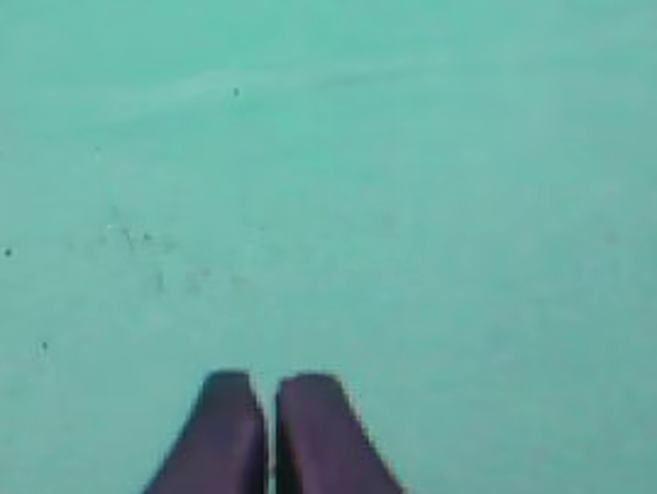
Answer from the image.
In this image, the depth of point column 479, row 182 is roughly 344 mm.
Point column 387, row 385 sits 299 mm from the camera.
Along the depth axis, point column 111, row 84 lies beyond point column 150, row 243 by 62 mm.
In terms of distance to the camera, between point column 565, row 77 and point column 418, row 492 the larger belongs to point column 565, row 77.
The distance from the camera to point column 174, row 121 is 392 mm.
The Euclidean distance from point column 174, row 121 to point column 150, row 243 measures 57 mm.
